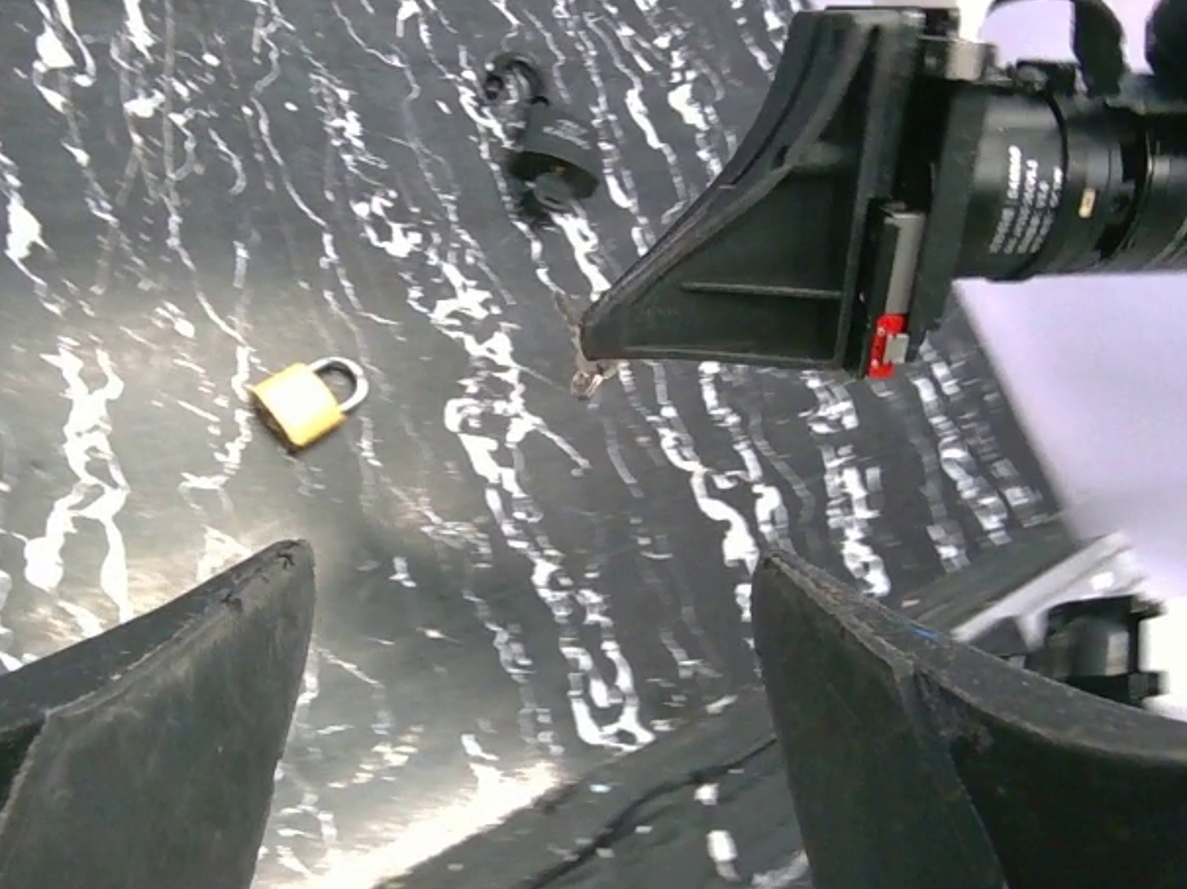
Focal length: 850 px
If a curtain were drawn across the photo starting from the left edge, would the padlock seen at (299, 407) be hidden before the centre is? Yes.
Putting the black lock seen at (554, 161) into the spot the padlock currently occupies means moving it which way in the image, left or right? Left.
